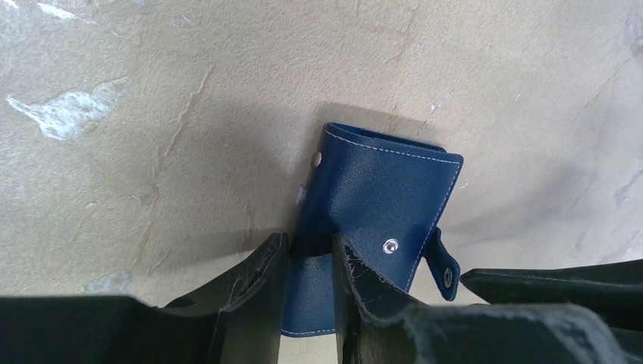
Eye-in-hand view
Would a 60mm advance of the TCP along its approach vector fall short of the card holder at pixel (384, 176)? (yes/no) no
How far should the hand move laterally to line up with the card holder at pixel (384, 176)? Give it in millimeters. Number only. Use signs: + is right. +34
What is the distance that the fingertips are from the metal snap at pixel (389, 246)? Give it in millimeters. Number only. 48
